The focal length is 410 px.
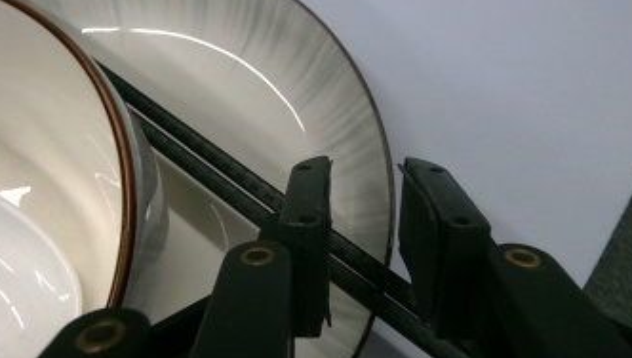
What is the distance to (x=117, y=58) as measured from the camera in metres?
0.155

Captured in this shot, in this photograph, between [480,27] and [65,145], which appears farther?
[480,27]

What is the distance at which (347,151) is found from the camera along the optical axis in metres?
0.136

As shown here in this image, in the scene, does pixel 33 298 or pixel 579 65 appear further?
pixel 579 65

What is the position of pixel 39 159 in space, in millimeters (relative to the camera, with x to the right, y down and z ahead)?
(-86, -6, 131)

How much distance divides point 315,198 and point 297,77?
0.072 metres

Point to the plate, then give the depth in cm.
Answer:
(242, 63), 15.2 cm

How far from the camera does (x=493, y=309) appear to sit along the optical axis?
2.74 inches

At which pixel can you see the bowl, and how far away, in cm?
(14, 187), 13.1 cm

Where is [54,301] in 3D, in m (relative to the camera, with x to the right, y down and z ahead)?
(-0.073, 0.034, 0.117)

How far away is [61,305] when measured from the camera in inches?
4.61

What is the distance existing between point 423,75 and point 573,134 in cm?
6.5

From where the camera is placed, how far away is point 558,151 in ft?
0.529

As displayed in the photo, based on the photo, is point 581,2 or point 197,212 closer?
point 197,212

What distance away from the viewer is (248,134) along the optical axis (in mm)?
148

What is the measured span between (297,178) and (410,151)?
0.077 m

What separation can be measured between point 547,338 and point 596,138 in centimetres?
14.2

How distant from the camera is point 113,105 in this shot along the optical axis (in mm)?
82

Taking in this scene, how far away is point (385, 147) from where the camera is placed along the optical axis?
12.7cm
